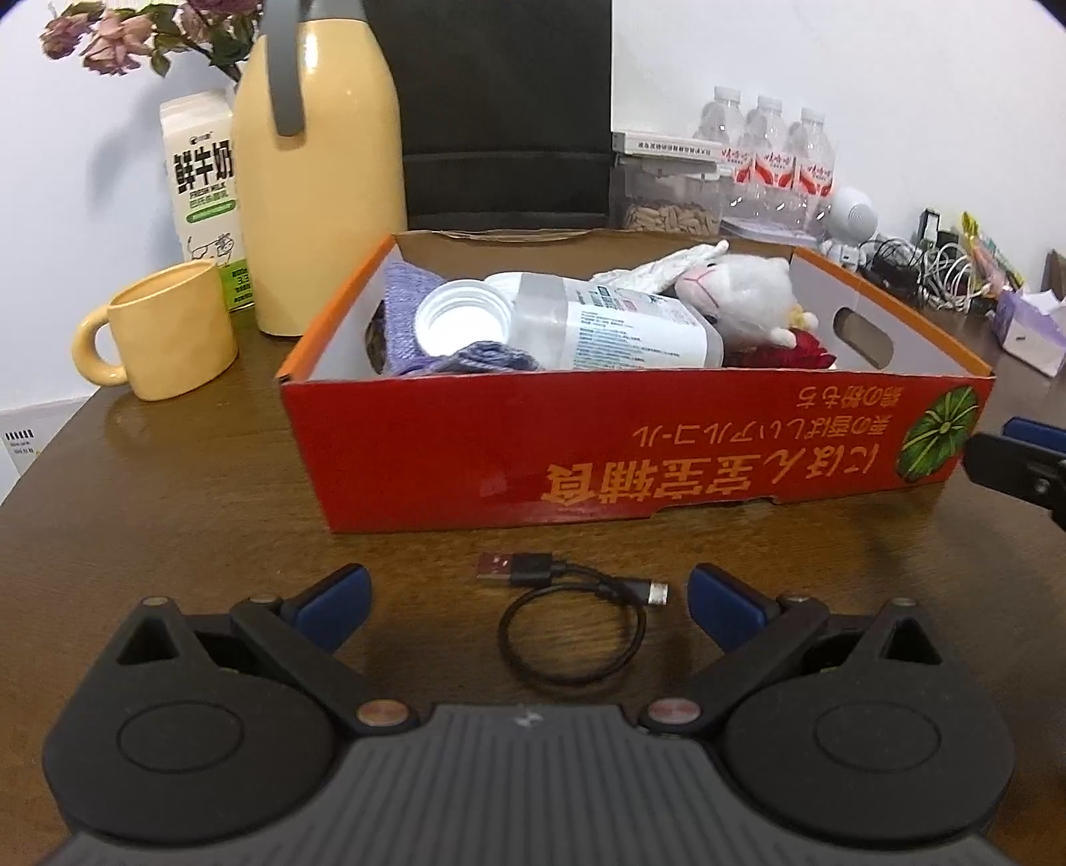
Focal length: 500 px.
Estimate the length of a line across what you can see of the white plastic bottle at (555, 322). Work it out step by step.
Actual span: about 12.2 cm
Edges: (419, 306), (722, 343)
Apparent span = sqrt((722 - 419)^2 + (343 - 306)^2) = 305 px
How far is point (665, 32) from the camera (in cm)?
42.0
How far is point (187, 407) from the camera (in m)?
0.27
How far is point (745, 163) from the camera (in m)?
0.47
